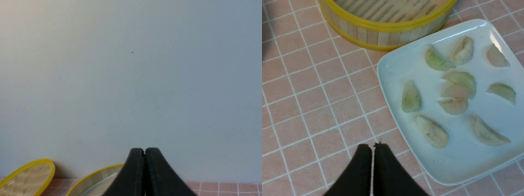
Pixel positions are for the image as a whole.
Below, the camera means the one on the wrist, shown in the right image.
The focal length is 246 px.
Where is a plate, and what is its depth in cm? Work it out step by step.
Pixel: (464, 160)
Opposite edges: (434, 33), (497, 170)
Apparent size = √((497 - 434)² + (170 - 33)²) = 151 px
True size ≈ 24.1 cm
Distance = focal length · true size / apparent size = 246 · 24.1 / 151 = 39.3 cm
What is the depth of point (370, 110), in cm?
41.1
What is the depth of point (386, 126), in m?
0.403
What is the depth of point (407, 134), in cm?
38.5
